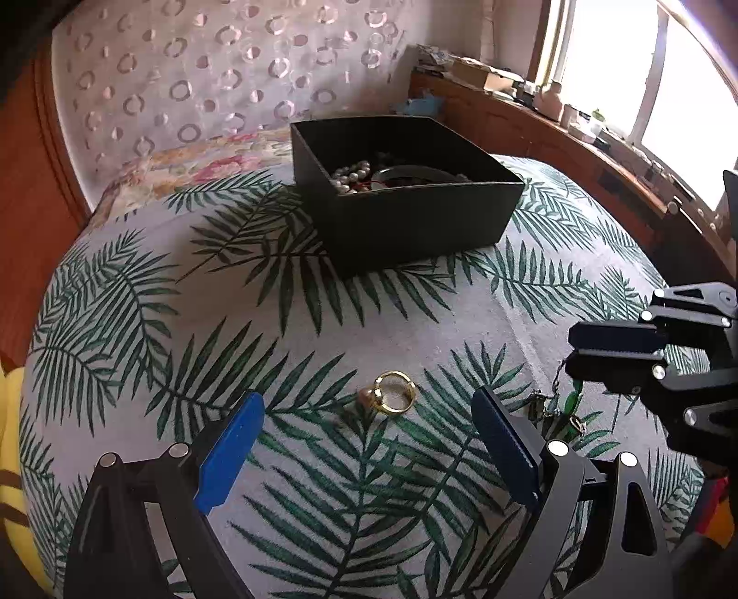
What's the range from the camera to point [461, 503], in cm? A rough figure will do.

around 10 centimeters

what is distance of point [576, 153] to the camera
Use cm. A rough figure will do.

around 84 centimeters

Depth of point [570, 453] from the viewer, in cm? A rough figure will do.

around 6 centimeters

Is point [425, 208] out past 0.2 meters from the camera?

no

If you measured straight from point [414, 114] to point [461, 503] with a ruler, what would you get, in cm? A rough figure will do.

around 185 centimeters

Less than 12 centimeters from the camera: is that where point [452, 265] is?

no

